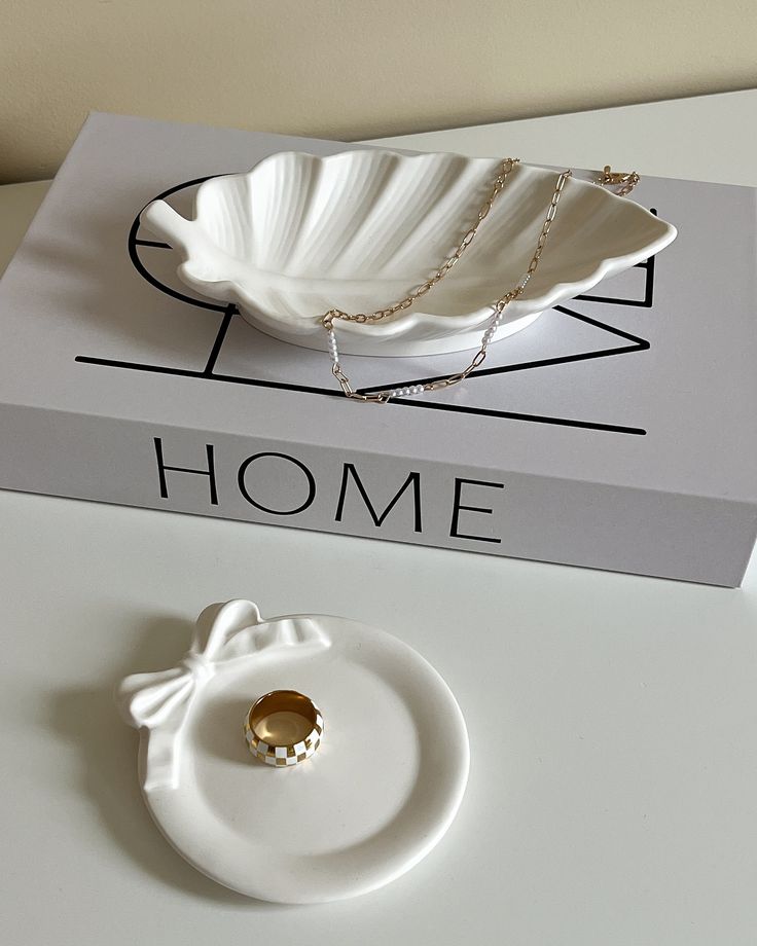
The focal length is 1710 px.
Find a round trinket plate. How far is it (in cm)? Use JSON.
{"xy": [313, 798], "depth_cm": 47.0}
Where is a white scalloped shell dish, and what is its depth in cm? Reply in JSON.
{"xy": [397, 244], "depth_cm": 60.1}
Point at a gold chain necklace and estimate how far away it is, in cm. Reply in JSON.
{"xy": [444, 268], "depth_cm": 59.2}
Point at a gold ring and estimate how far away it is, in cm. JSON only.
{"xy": [283, 728], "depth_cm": 48.2}
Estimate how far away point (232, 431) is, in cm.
53.2
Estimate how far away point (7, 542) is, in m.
0.545
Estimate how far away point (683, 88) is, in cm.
76.1
